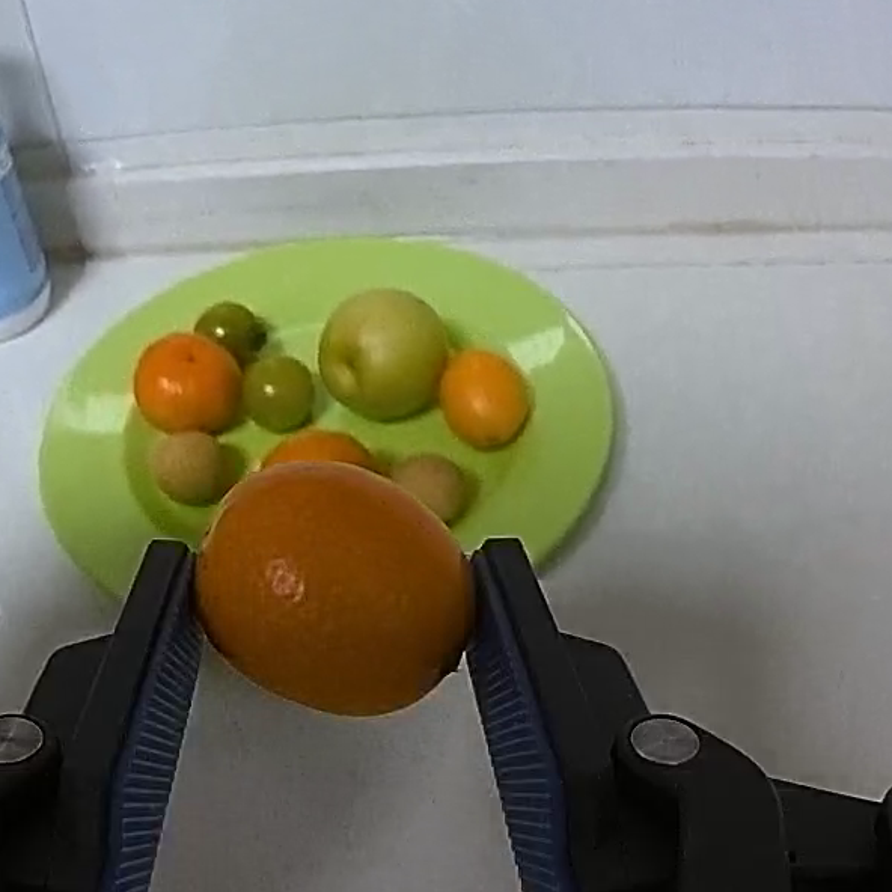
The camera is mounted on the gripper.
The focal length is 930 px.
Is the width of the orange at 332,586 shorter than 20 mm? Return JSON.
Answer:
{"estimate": false}
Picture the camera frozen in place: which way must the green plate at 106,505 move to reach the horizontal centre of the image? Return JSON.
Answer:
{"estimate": "right"}
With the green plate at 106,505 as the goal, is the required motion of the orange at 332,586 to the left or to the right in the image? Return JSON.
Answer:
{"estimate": "left"}
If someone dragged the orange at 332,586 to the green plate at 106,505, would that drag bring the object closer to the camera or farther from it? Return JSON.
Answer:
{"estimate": "farther"}
